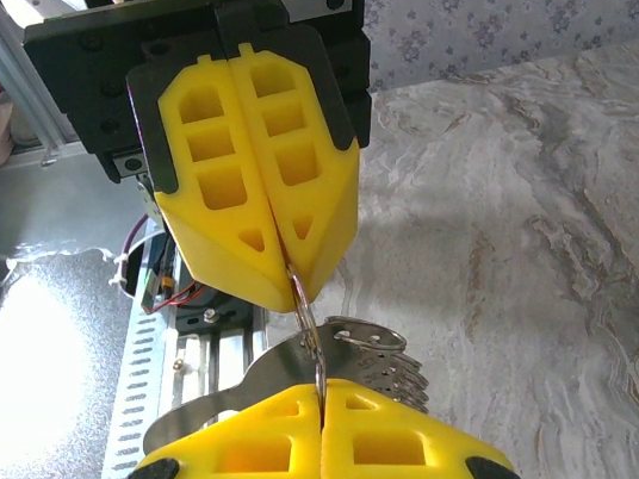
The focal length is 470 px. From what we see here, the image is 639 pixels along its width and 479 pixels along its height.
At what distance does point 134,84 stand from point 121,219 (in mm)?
467

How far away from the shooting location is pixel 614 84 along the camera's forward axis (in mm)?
597

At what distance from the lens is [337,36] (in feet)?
0.516

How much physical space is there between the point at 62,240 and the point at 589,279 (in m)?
0.549

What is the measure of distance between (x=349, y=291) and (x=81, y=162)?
1.489ft

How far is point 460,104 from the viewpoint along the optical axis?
2.015ft

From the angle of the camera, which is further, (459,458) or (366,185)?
(366,185)

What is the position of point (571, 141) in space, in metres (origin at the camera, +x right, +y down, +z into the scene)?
(0.289, -0.113, 0.529)

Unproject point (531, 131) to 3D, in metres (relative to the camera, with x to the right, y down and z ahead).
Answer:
(0.252, -0.129, 0.551)

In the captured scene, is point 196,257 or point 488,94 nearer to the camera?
point 196,257

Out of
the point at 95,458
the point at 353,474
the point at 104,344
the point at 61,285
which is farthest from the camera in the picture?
the point at 61,285

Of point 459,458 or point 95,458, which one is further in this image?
point 95,458

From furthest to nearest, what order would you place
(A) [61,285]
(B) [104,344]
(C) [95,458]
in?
(A) [61,285], (B) [104,344], (C) [95,458]

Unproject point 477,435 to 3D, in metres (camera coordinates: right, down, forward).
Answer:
(0.110, 0.137, 0.325)

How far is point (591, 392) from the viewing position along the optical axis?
1.094 ft

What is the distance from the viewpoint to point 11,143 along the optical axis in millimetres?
698

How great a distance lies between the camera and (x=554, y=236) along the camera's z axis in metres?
0.437

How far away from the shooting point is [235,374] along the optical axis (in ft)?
1.267

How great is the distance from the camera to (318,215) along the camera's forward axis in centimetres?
10.9

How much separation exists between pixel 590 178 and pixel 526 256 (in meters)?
0.137

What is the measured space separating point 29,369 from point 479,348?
395 millimetres

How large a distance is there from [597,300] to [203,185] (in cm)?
38.0

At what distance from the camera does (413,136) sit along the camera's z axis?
0.580 meters
